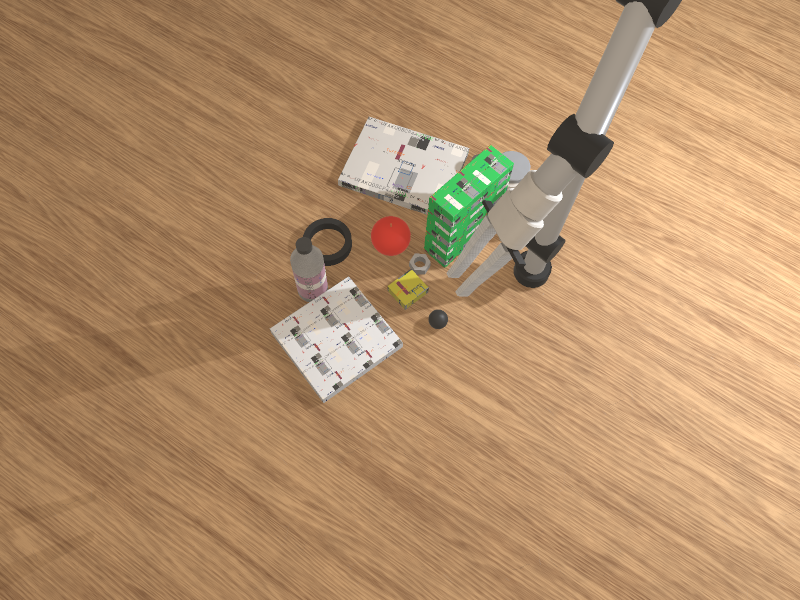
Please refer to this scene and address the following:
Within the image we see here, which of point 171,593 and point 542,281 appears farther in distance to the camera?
point 542,281

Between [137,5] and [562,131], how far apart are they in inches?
53.28

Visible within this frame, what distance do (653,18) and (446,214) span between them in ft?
1.846

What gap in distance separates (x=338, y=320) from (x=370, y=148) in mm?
422

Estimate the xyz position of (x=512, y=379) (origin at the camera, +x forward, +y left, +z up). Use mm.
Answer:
(1446, -221, -156)

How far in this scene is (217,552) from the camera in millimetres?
1301

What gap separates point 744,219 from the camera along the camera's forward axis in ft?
5.283

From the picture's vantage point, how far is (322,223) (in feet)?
5.108

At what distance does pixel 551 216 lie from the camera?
1.312 m

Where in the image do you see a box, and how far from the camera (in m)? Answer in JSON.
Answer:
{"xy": [408, 289], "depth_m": 1.497}

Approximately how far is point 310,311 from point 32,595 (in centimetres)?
69.5

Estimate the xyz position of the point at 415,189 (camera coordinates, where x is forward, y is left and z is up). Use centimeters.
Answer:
(159.8, -3.4, 24.0)

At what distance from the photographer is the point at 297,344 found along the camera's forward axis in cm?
144.1

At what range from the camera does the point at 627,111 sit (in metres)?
1.727

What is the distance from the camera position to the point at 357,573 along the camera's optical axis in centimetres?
129.1

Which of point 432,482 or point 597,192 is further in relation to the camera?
point 597,192

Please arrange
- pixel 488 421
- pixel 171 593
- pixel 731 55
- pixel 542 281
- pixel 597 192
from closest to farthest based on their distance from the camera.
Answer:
pixel 171 593
pixel 488 421
pixel 542 281
pixel 597 192
pixel 731 55

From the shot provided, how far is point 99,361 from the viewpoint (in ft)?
4.739
